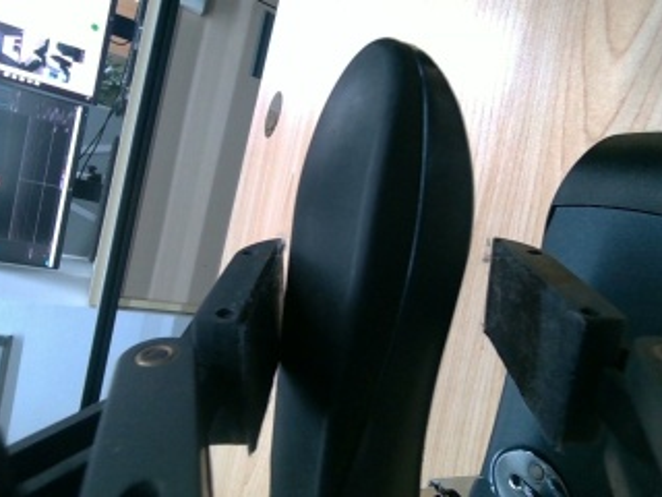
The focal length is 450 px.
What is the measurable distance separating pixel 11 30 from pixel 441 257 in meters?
1.960

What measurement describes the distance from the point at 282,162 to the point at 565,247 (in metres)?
0.325

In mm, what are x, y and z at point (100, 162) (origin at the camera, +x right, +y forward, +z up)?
(-983, 1933, 367)

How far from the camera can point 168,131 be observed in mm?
1418

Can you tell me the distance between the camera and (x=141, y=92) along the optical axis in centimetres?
109.9

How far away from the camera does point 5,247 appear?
1.616m

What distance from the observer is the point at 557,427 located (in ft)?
0.240

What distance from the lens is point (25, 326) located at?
1277 millimetres

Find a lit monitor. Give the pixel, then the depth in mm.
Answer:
[38, 40], 1561 mm

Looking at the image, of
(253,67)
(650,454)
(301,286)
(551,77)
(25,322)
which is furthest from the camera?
(253,67)

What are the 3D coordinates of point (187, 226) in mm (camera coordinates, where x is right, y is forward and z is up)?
(-469, 1481, 71)

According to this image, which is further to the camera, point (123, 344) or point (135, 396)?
point (123, 344)

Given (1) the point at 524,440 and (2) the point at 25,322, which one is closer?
(1) the point at 524,440

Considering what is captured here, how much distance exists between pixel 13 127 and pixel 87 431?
190.4 centimetres

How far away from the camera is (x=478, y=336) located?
17.8 cm

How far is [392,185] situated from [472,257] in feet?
0.424

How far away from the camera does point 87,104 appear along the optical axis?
1.659 m

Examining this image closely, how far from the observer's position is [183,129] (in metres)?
1.439
